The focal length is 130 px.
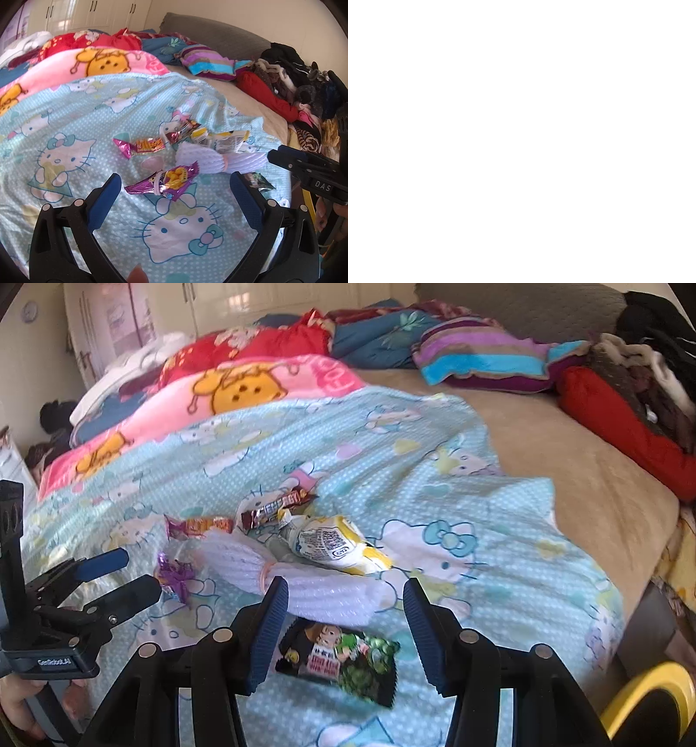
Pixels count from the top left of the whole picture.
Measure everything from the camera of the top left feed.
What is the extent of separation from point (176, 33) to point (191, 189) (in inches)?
56.68

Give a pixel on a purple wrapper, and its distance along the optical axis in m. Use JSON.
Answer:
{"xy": [164, 182], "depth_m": 0.130}

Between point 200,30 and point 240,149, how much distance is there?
1762 mm

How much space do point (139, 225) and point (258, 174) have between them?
21.3 centimetres

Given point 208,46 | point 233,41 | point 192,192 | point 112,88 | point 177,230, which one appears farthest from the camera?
point 208,46

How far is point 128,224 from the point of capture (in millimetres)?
119

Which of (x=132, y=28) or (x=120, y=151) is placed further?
(x=132, y=28)

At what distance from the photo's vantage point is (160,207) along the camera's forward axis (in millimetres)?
141

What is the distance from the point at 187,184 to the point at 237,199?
0.057 m

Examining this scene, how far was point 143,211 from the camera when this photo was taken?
133 mm

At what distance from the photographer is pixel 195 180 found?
0.603 feet

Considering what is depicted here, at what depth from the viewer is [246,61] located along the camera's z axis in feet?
2.447

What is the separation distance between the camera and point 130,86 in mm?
337

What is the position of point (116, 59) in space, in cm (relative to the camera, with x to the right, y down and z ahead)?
(-18.6, -25.5, 34.7)

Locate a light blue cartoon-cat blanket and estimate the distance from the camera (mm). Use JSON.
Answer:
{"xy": [65, 121], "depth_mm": 182}

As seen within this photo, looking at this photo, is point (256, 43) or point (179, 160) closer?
point (179, 160)

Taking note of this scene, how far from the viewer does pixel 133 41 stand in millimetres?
517

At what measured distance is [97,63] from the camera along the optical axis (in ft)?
1.035

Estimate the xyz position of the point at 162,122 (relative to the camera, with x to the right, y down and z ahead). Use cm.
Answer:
(-2.3, -3.1, 25.5)
